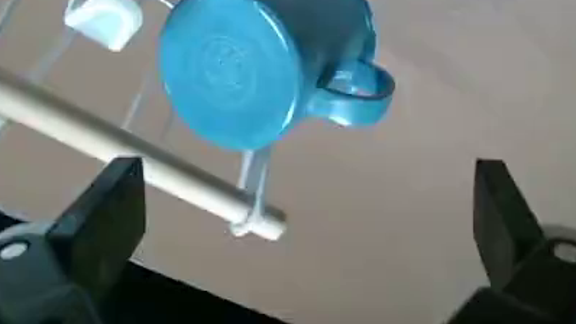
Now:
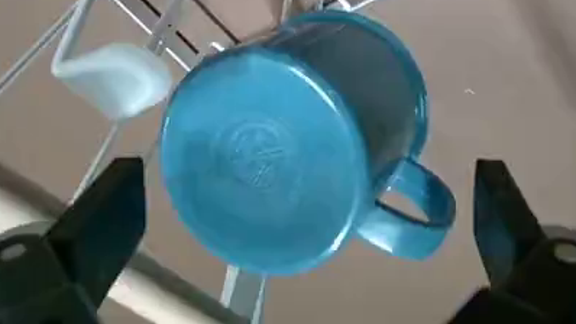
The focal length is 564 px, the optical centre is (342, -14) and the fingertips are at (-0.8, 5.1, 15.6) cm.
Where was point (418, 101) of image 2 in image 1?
[365, 20]
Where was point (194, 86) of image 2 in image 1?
[175, 18]
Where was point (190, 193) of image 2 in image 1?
[184, 99]
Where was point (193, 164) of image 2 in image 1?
[180, 75]
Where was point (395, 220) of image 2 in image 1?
[342, 98]
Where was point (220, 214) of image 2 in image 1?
[206, 111]
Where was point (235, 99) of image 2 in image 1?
[199, 24]
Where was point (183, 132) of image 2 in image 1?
[171, 52]
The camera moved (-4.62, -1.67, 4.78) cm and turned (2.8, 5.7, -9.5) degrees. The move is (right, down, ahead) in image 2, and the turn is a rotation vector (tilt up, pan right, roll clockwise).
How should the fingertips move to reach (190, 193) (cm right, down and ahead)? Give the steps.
Match in image 1: (184, 99)
Lens distortion: small
Corrected for the turn = (184, 99) rotated by (-2.8, -5.7, 9.5) degrees = (100, 99)
Shift in y = 99 - 193 = -94 px
Pixels from centre = 99 - (-14) = 113 px
Depth = (focal length × move down - pixels from centre × move ahead) / shift = (564 × (-1.67) - 113 × 4.78) / (-94) = (-941.88 - 540.14) / (-94) = -1482.02 / (-94) = 15.8 cm
Right of the camera = (x - centre x) × depth / focal length = (190 - 342) × 15.8 / 564 = -4.3 cm
Down from the camera = (y - centre y) × depth / focal length = (193 - (-14)) × 15.8 / 564 = 5.8 cm
From the fingertips = (right, down, depth) - fingertips = (-4.3, 5.8, 15.8) - (-0.8, 5.1, 15.6) = (-3.5, 0.7, 0.2) cm
Between the fingers? maybe
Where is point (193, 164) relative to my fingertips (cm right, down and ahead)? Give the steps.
Match in image 1: (180, 75)
Lens distortion: small
Corrected for the turn = (180, 75) rotated by (-2.8, -5.7, 9.5) degrees = (100, 73)
Shift in x = 100 - 193 = -93 px
Pixels from centre = 100 - 342 = -242 px
Depth = (focal length × move right - pixels from centre × move ahead) / shift = (564 × (-4.62) - (-242) × 4.78) / (-93) = (-2605.68 - (-1156.76)) / (-93) = -1448.92 / (-93) = 15.6 cm
Right of the camera = (x - centre x) × depth / focal length = (193 - 342) × 15.6 / 564 = -4.1 cm
Down from the camera = (y - centre y) × depth / focal length = (164 - (-14)) × 15.6 / 564 = 4.9 cm
From the fingertips = (right, down, depth) - fingertips = (-4.1, 4.9, 15.6) - (-0.8, 5.1, 15.6) = (-3.3, -0.2, 0.0) cm
Between the fingers? maybe
